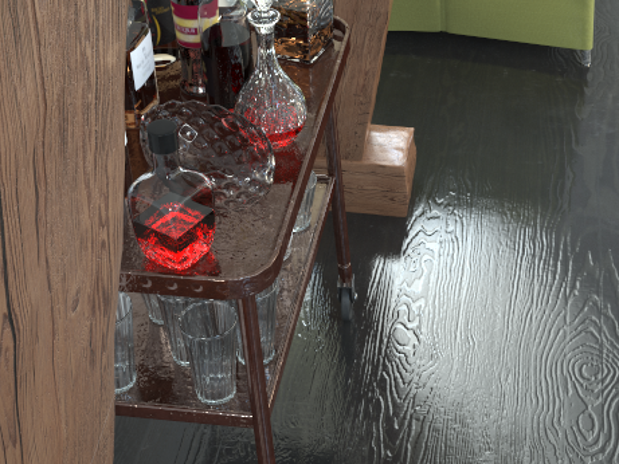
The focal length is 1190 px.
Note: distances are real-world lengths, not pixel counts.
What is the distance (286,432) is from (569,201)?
100 cm

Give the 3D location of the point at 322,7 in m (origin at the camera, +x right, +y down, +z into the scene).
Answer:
(0.02, -0.39, 2.06)

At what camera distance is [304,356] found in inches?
99.4

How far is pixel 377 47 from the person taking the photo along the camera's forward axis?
8.61ft

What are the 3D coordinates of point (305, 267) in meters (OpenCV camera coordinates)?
(-0.01, 0.06, 2.11)

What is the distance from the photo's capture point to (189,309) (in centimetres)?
182

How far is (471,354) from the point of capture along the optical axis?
2.50 meters

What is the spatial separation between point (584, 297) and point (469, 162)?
1.89 feet

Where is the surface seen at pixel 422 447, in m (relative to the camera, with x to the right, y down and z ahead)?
(0.22, 0.42, 2.31)

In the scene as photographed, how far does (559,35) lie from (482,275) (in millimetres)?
1021

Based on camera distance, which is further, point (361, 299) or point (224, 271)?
point (361, 299)

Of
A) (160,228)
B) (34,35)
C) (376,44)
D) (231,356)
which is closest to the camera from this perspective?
(34,35)

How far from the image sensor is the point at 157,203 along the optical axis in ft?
5.17

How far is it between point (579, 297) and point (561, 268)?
10 centimetres

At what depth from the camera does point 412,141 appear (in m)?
2.91

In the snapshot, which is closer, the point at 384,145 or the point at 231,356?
the point at 231,356

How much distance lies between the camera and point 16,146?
0.33m

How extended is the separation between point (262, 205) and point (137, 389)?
0.38 m

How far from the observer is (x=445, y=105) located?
129 inches

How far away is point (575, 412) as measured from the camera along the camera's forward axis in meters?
2.36

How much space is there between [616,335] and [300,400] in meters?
0.70

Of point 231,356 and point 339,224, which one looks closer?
point 231,356

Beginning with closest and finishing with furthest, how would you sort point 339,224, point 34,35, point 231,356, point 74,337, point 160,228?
point 34,35
point 74,337
point 160,228
point 231,356
point 339,224
